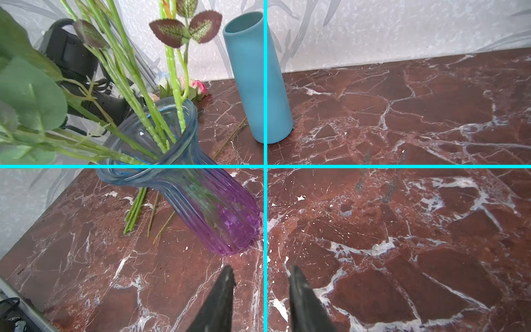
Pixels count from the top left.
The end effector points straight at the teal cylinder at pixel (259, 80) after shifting 5 mm right and 68 mm up.
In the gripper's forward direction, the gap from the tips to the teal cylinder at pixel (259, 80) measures 284 mm.
